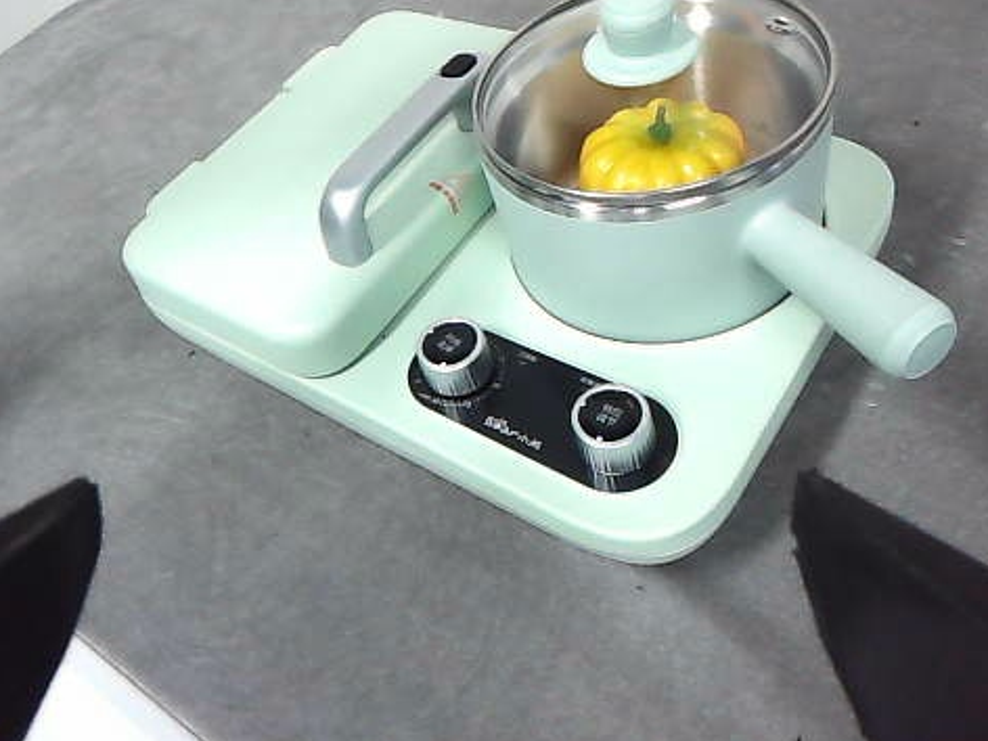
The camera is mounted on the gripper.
Q: how do i move the hand so it points straight at the lid located at (729,47), left/right and up/down
[centimetres] Format: JSON Count right and down as positive.
A: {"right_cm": 13.1, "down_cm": -1.4}
Q: I need to know whether the pumpkin located at (664,145) is less than 80 cm from the hand's fingertips. Format: JSON
A: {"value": true}
Q: Find the depth of the lid located at (729,47). [centimetres] Format: JSON
A: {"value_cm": 43.7}
